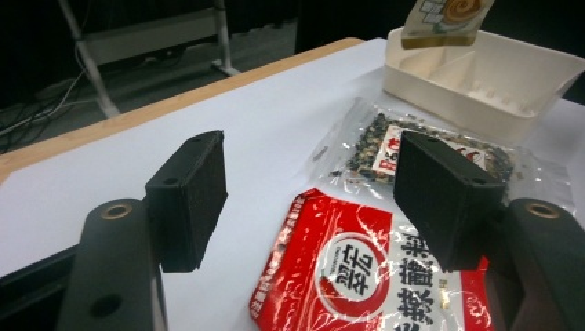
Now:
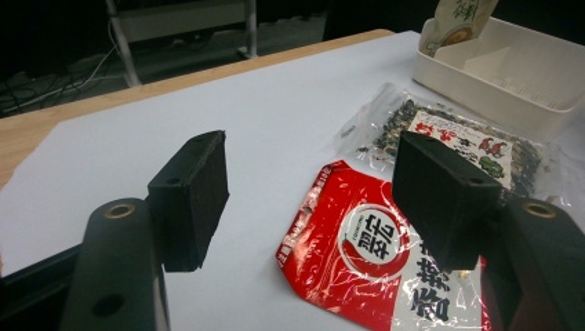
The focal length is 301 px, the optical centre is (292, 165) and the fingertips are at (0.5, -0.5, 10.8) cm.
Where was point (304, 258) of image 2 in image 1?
[279, 303]
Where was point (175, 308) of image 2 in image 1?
out of view
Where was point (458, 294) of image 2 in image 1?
[441, 327]
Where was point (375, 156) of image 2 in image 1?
[349, 179]
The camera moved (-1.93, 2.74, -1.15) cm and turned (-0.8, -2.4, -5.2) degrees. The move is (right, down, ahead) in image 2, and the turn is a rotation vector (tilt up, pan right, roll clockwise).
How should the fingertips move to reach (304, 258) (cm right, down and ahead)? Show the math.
In image 1: (279, 303)
Lens distortion: small
Without the rotation = (279, 303) rotated by (0.8, 2.4, 5.2) degrees = (279, 297)
Disparity in y = 297 - 258 = 39 px
Pixels from centre = 297 - 165 = 132 px
Depth = (focal length × move down - pixels from centre × move ahead) / disparity = (301 × 2.74 - 132 × (-1.15)) / 39 = (824.74 - (-151.8)) / 39 = 976.54 / 39 = 25.0 cm
Right of the camera = (x - centre x) × depth / focal length = (304 - 292) × 25.0 / 301 = 1.0 cm
Down from the camera = (y - centre y) × depth / focal length = (258 - 165) × 25.0 / 301 = 7.7 cm
From the fingertips = (right, down, depth) - fingertips = (1.0, 7.7, 25.0) - (0.5, -0.5, 10.8) = (0.5, 8.2, 14.2) cm
Between the fingers? no
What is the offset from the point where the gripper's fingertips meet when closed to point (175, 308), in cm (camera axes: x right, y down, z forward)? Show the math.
In image 1: out of view, so can't triangulate
Depth ≈ 21.7 cm
Right of the camera = (x - centre x) × depth / focal length = (175 - 292) × 21.7 / 301 = -8.4 cm
Down from the camera = (y - centre y) × depth / focal length = (308 - 165) × 21.7 / 301 = 10.3 cm
From the fingertips = (right, down, depth) - fingertips = (-8.4, 10.3, 21.7) - (0.5, -0.5, 10.8) = (-8.9, 10.8, 10.9) cm
Between the fingers? no
